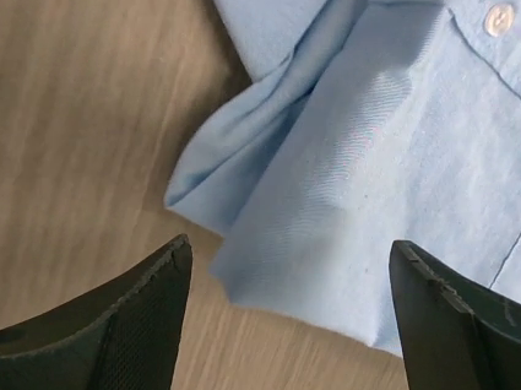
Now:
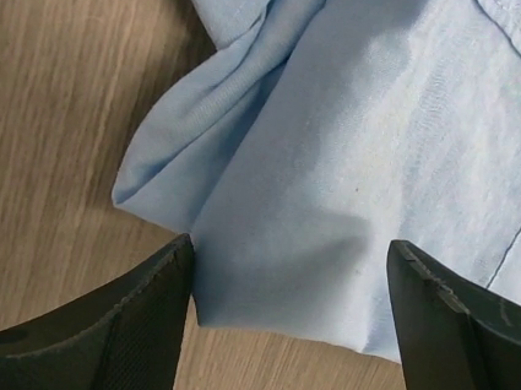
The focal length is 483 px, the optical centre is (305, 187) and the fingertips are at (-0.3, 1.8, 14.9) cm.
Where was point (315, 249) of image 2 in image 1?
[329, 246]
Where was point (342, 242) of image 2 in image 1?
[353, 242]
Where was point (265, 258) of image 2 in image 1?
[287, 251]
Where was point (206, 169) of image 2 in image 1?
[242, 180]
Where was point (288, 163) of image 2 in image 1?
[309, 171]
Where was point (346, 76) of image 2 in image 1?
[357, 103]
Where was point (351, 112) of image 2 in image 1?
[361, 131]
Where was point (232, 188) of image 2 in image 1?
[261, 194]
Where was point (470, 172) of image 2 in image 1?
[467, 187]
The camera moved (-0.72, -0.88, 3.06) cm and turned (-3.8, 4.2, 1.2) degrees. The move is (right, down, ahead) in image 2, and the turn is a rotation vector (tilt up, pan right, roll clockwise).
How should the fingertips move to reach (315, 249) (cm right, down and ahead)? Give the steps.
Same point in image 1: (329, 246)
Lens distortion: small
Corrected for the turn = (329, 246) rotated by (3.8, -4.2, -1.2) degrees = (294, 214)
Parallax in y = 214 - 249 = -35 px
Pixels from centre = 214 - 187 = 27 px
Depth = (focal length × move down - pixels from centre × move ahead) / parallax = (483 × (-0.88) - 27 × 3.06) / (-35) = (-425.04 - 82.62) / (-35) = -507.66 / (-35) = 14.5 cm
Right of the camera = (x - centre x) × depth / focal length = (315 - 305) × 14.5 / 483 = 0.3 cm
Down from the camera = (y - centre y) × depth / focal length = (249 - 187) × 14.5 / 483 = 1.9 cm
From the fingertips = (right, down, depth) - fingertips = (0.3, 1.9, 14.5) - (-0.3, 1.8, 14.9) = (0.6, 0.1, -0.4) cm
Would closing now pinch that exact spot? yes
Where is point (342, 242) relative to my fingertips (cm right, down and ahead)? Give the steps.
Same point in image 1: (353, 242)
Lens distortion: small
Corrected for the turn = (353, 242) rotated by (3.8, -4.2, -1.2) degrees = (318, 209)
Parallax in y = 209 - 242 = -33 px
Pixels from centre = 209 - 187 = 22 px
Depth = (focal length × move down - pixels from centre × move ahead) / parallax = (483 × (-0.88) - 22 × 3.06) / (-33) = (-425.04 - 67.32) / (-33) = -492.36 / (-33) = 14.9 cm
Right of the camera = (x - centre x) × depth / focal length = (342 - 305) × 14.9 / 483 = 1.1 cm
Down from the camera = (y - centre y) × depth / focal length = (242 - 187) × 14.9 / 483 = 1.7 cm
From the fingertips = (right, down, depth) - fingertips = (1.1, 1.7, 14.9) - (-0.3, 1.8, 14.9) = (1.4, -0.1, 0.0) cm
Would closing now pinch that exact spot? yes
